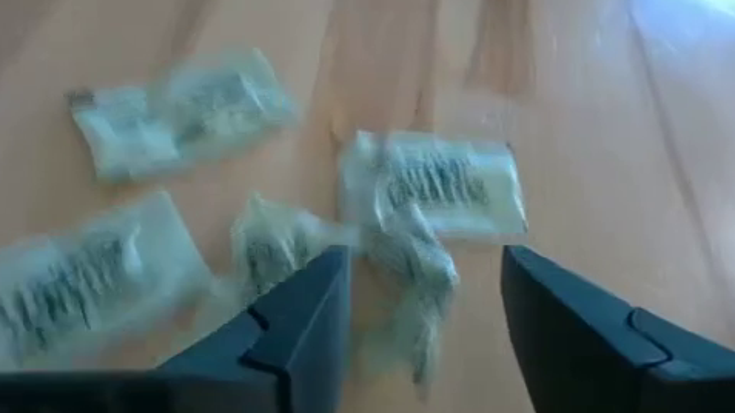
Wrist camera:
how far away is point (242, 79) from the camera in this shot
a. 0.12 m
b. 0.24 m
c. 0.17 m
c
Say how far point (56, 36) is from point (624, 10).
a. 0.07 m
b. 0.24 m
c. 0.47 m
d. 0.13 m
b
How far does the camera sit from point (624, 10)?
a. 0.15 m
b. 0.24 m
b
